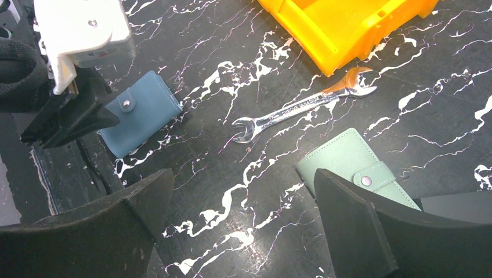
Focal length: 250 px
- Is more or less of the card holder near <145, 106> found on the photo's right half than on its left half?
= less
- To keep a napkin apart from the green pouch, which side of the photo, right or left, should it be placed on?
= left
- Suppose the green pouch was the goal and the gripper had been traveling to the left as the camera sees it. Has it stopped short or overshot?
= overshot
